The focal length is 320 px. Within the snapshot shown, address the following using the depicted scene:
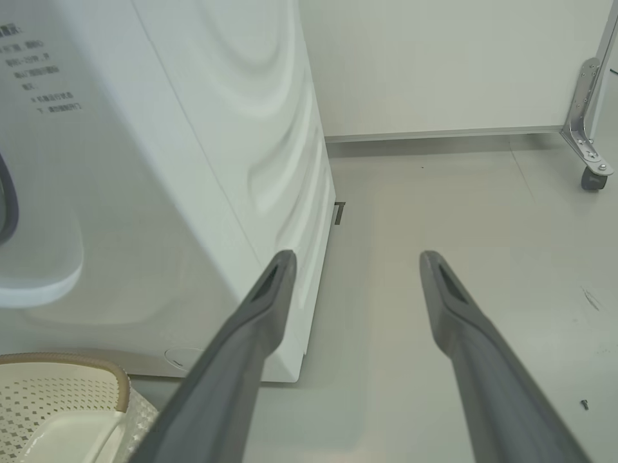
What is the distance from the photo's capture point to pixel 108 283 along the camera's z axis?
1.050 feet

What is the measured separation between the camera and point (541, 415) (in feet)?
0.168

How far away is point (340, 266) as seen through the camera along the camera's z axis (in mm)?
646

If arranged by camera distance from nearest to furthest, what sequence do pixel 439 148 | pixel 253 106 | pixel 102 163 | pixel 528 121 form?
pixel 102 163, pixel 253 106, pixel 528 121, pixel 439 148

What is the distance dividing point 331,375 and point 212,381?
1.516ft

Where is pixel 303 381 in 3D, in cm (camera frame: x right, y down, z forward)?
(-1.1, 23.4, 48.2)

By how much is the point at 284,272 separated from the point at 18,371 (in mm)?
564

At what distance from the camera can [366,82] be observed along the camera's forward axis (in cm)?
76.7

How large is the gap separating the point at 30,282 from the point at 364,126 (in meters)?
0.737

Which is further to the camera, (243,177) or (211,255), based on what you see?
(243,177)

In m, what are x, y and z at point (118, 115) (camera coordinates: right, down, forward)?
(-0.109, -0.066, 0.195)

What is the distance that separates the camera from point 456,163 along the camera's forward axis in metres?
0.837

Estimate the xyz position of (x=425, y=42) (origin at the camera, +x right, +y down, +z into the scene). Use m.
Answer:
(0.253, -0.412, 0.685)

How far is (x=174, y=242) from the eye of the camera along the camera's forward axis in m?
0.262

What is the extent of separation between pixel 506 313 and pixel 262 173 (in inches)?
17.70

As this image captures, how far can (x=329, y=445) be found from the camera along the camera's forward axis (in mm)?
405

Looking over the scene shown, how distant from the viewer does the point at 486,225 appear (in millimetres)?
646

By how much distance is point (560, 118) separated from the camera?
2.372ft

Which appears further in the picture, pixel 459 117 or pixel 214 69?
pixel 459 117

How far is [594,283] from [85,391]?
84.5 centimetres

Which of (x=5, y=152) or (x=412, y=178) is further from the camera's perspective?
(x=412, y=178)

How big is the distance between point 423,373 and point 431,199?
0.441 meters

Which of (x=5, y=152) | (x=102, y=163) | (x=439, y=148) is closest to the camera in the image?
(x=102, y=163)
